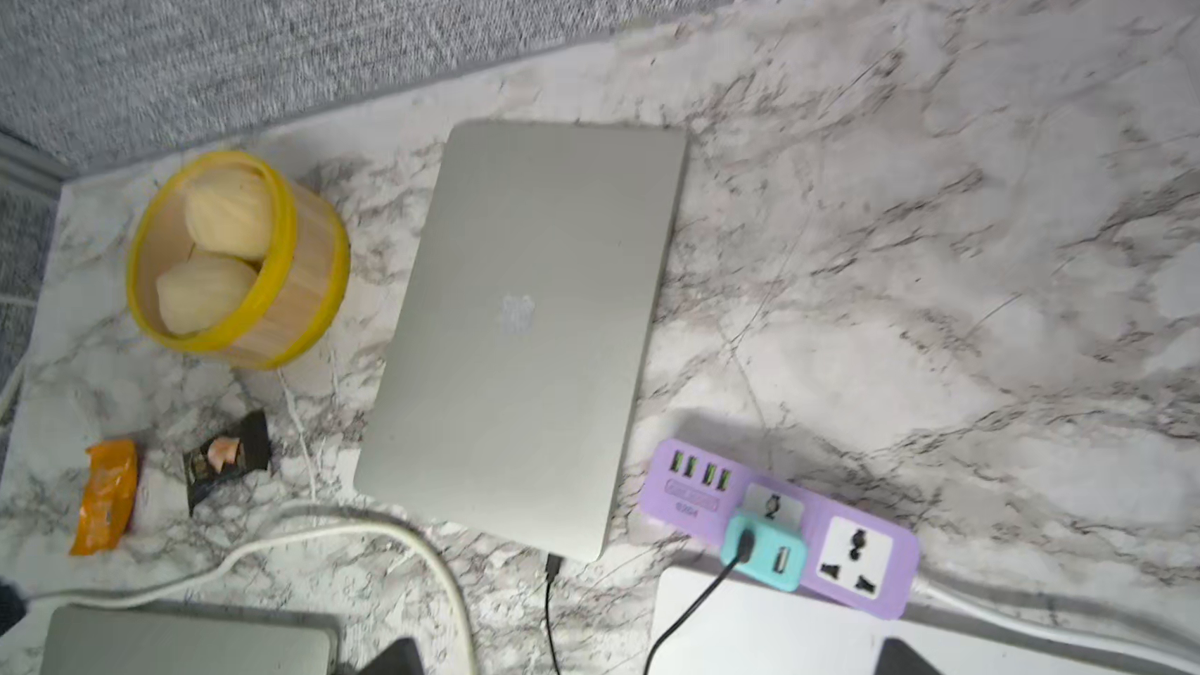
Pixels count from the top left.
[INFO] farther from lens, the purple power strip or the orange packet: the orange packet
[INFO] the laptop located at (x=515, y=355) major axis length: 11.9 in
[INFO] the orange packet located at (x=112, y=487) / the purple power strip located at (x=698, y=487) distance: 20.5 in
